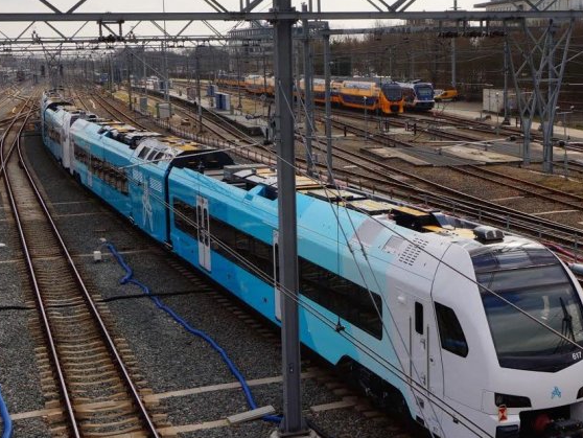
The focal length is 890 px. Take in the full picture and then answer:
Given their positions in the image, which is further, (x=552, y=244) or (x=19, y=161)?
(x=19, y=161)

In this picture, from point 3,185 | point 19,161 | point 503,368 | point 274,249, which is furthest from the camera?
point 19,161

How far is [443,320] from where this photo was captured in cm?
977

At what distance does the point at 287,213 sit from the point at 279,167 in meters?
0.65

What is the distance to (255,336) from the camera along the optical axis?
15.6 metres

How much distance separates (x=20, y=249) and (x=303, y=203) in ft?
39.8

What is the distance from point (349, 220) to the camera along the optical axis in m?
11.9

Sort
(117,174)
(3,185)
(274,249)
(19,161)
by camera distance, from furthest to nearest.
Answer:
(19,161), (3,185), (117,174), (274,249)

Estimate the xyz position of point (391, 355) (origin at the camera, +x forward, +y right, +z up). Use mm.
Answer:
(10908, 1232, -1690)

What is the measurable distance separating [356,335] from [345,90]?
51.9 meters

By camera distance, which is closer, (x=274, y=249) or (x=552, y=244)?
(x=274, y=249)

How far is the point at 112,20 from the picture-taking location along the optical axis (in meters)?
11.1

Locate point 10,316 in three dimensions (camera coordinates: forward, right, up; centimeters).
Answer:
(1716, -542, -188)

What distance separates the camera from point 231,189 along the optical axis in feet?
55.8

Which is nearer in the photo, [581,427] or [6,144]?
[581,427]

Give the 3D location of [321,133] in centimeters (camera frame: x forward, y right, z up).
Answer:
(5272, 177, 507)

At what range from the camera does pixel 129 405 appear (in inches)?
498

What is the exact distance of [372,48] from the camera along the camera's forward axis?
73.2 m

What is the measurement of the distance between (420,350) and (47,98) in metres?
53.3

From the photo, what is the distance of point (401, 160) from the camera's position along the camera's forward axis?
1627 inches

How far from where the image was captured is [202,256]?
18713 millimetres

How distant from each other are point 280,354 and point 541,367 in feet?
19.7

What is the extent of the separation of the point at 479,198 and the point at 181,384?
19400mm
